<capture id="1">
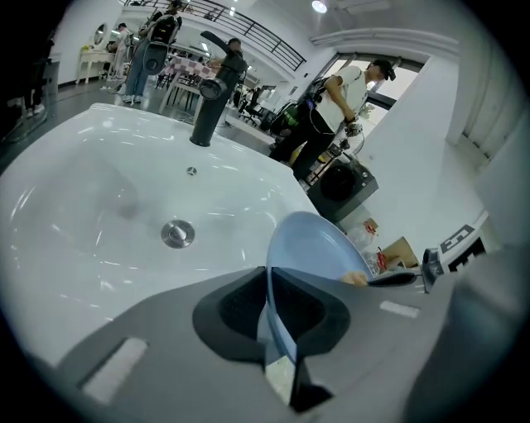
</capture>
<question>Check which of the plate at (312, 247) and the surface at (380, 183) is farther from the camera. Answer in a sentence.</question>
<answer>For the plate at (312, 247) versus the surface at (380, 183), the deeper object is the surface at (380, 183).</answer>
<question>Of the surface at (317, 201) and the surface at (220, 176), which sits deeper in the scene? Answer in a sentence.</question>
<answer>As for the surface at (317, 201) and the surface at (220, 176), the farther away is the surface at (317, 201).</answer>
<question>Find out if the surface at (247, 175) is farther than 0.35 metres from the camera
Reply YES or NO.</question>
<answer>NO</answer>
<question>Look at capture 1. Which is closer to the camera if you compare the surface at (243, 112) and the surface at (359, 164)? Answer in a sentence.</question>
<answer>Comparing how far the surface at (243, 112) and the surface at (359, 164) are from the camera, the nearer is the surface at (359, 164).</answer>
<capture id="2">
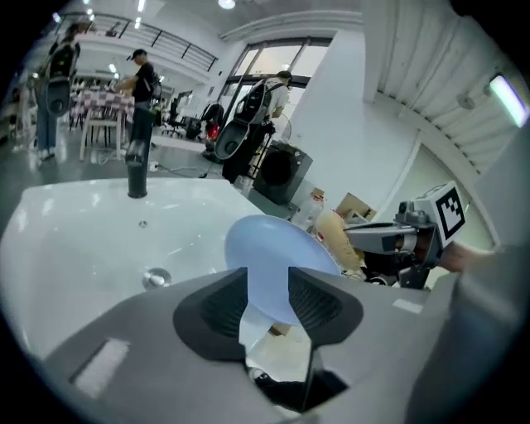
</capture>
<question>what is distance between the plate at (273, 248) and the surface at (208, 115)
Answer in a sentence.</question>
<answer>The Euclidean distance from the plate at (273, 248) to the surface at (208, 115) measures 4.360 metres.</answer>
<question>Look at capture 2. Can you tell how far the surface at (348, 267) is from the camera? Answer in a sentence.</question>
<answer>The surface at (348, 267) has a depth from the camera of 0.163 metres.</answer>
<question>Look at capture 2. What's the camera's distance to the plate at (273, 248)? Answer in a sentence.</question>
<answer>The plate at (273, 248) is at a depth of 0.264 metres.</answer>
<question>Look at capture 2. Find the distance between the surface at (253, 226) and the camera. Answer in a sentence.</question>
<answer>The surface at (253, 226) appears at a camera distance of 0.260 metres.</answer>
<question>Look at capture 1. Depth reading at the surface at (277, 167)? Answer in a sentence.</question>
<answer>The depth of the surface at (277, 167) is 0.365 metres.</answer>
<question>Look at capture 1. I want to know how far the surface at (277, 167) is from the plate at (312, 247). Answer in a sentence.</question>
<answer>The surface at (277, 167) and the plate at (312, 247) are 0.260 metres apart.</answer>
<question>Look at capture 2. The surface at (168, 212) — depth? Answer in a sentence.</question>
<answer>Seen from the camera, the surface at (168, 212) lies at a depth of 0.218 metres.</answer>
